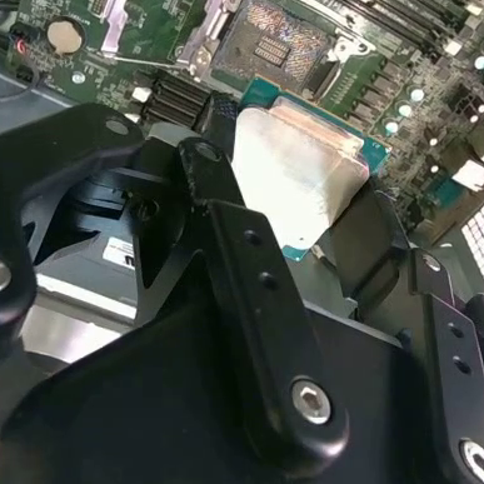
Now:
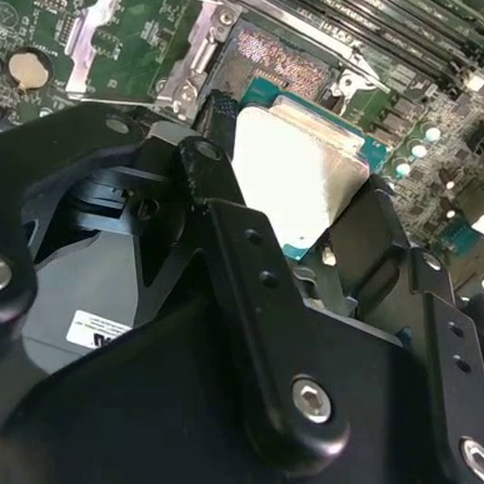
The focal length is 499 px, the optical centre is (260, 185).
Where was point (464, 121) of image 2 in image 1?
[445, 85]
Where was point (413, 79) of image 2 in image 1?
[399, 46]
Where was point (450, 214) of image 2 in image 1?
[434, 169]
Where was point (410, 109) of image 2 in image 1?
[397, 72]
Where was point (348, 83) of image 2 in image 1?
[342, 48]
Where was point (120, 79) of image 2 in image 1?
[144, 46]
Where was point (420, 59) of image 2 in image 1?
[406, 27]
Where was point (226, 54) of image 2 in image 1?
[237, 23]
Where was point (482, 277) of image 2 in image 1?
[461, 224]
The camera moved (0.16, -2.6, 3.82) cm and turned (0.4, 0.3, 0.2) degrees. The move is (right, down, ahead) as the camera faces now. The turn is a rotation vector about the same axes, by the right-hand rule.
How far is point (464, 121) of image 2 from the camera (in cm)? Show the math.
Match in image 1: (445, 85)
Lens distortion: small
With the camera's turn undone = (445, 85) rotated by (-0.4, -0.3, -0.2) degrees = (441, 88)
Disparity in y = 88 - 121 = -33 px
Pixels from centre = 88 - 185 = -97 px
Depth = (focal length * move down - pixels from centre * move ahead) / disparity = (499 * (-2.6) - (-97) * 3.82) / (-33) = (-1297.4 - (-370.54)) / (-33) = -926.86 / (-33) = 28.1 cm
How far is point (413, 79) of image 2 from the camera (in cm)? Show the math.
Match in image 1: (399, 46)
Lens distortion: small
With the camera's turn undone = (399, 46) rotated by (-0.4, -0.3, -0.2) degrees = (395, 49)
Disparity in y = 49 - 79 = -30 px
Pixels from centre = 49 - 185 = -136 px
Depth = (focal length * move down - pixels from centre * move ahead) / disparity = (499 * (-2.6) - (-136) * 3.82) / (-30) = (-1297.4 - (-519.52)) / (-30) = -777.88 / (-30) = 25.9 cm
